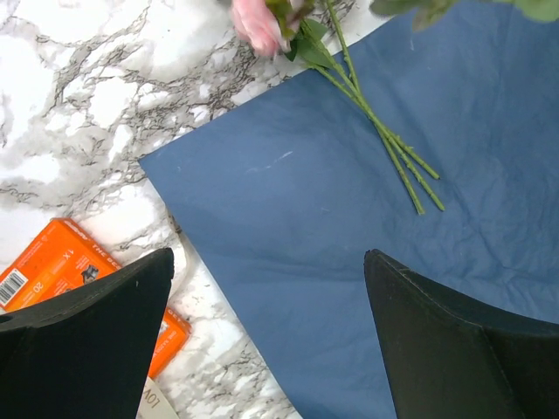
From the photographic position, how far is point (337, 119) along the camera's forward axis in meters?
0.363

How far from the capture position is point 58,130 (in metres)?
0.356

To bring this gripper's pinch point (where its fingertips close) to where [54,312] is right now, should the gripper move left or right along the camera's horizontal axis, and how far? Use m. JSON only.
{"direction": "left", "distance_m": 0.048}

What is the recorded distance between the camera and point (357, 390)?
1.210 ft

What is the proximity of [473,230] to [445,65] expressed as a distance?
18.2 centimetres

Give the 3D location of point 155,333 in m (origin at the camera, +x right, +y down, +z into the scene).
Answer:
(-0.048, 0.045, 0.129)

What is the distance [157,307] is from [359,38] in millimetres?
348

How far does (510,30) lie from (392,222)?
24.6 centimetres

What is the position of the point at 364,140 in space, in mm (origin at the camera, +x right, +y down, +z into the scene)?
(88, -78, 364)

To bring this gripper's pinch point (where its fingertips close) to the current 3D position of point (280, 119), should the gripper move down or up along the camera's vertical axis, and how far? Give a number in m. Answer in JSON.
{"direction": "up", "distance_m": 0.119}

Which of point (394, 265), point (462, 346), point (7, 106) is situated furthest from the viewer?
point (7, 106)

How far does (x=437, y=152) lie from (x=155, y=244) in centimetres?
31.7

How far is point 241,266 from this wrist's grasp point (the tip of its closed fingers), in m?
0.220

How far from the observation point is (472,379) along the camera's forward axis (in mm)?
67

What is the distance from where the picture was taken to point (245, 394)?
365 mm

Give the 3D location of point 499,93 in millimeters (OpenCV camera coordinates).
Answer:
(237, -131, 369)

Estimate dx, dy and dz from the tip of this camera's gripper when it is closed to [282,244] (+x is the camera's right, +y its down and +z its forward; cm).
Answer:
(0.7, 1.4, 21.5)

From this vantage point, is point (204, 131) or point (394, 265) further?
point (204, 131)

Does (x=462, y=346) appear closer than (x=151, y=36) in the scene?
Yes

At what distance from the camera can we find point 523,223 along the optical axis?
14.62 inches

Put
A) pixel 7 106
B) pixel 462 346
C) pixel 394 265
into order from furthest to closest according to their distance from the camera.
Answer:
1. pixel 7 106
2. pixel 394 265
3. pixel 462 346

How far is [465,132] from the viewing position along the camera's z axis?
1.207 ft

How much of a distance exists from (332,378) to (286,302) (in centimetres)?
9.7

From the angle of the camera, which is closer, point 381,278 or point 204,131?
point 381,278

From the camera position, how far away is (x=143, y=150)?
1.179 ft

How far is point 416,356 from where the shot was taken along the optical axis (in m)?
0.094

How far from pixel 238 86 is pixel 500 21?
293 mm
